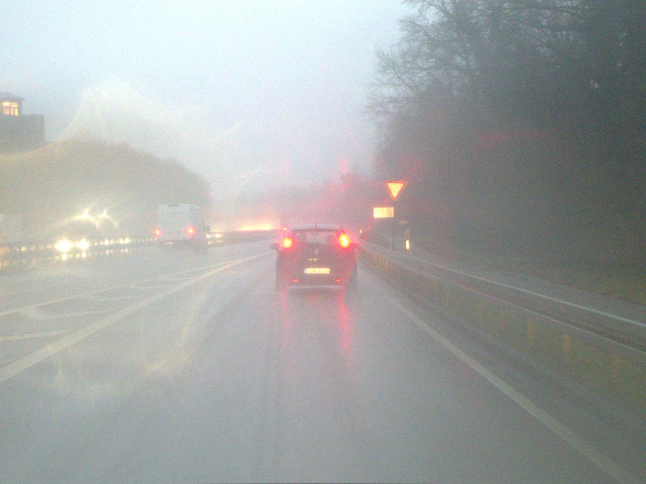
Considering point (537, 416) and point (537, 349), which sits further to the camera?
point (537, 349)

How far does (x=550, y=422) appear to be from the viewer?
10.7 m

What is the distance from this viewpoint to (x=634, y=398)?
440 inches

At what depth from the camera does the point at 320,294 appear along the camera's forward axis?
88.8 feet

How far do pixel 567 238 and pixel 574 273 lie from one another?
14922 millimetres

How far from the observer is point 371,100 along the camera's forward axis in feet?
157

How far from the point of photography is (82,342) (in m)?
17.8

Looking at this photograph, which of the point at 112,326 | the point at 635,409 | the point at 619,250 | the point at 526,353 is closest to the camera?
the point at 635,409

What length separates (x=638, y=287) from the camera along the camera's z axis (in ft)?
95.3

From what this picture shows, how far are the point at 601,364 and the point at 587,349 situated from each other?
1178 millimetres

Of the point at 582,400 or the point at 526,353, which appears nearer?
the point at 582,400

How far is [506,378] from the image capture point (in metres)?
13.7

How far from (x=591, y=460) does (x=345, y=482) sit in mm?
1807

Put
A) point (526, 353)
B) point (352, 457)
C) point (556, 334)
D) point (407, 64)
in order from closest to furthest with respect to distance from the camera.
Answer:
1. point (352, 457)
2. point (526, 353)
3. point (556, 334)
4. point (407, 64)

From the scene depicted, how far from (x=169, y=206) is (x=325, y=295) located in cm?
4650

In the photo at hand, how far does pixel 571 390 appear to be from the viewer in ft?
41.0

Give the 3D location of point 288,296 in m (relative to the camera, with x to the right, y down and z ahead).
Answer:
(-0.67, 1.05, 26.99)

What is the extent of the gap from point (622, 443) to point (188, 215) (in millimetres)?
63804

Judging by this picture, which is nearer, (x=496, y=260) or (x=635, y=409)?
(x=635, y=409)

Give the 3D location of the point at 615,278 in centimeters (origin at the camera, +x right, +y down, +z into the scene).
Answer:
(688, 85, 3258)

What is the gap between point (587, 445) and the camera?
9.89 metres

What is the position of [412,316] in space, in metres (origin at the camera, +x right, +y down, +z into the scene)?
(3.10, 2.60, 48.26)

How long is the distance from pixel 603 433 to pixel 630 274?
2166 cm
